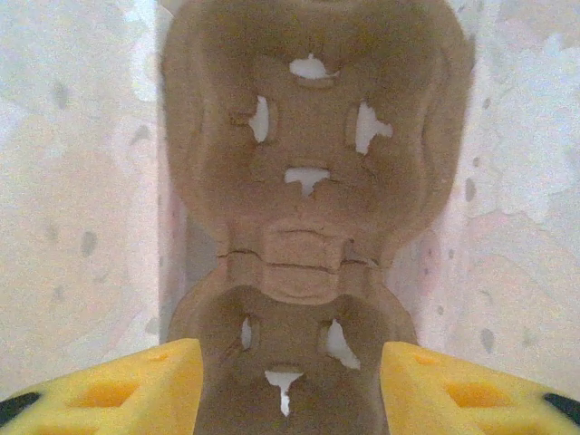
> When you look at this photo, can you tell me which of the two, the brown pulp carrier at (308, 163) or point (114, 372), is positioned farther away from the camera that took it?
the brown pulp carrier at (308, 163)
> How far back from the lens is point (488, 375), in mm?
70 millimeters
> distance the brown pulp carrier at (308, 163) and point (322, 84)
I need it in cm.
3.6 centimeters
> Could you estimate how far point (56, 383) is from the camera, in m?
0.068 meters
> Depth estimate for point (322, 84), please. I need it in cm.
16.1 centimeters
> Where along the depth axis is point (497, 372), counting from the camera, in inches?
2.8 inches
